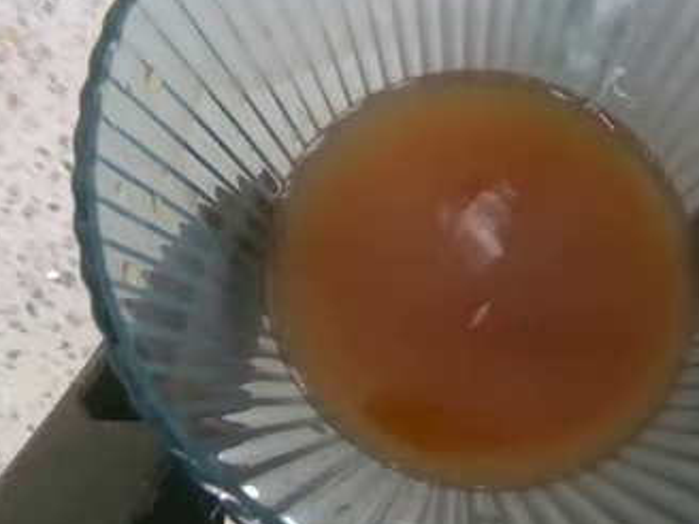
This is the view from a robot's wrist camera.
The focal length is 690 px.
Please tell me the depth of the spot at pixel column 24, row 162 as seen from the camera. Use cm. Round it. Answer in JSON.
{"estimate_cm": 21}

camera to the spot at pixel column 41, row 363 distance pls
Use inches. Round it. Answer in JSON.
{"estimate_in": 8}

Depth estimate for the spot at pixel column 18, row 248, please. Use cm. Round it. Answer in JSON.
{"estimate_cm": 20}

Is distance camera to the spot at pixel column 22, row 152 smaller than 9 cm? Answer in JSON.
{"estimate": false}

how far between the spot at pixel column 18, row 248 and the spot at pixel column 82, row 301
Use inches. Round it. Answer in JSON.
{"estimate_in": 1}

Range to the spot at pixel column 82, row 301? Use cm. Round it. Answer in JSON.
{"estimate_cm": 20}

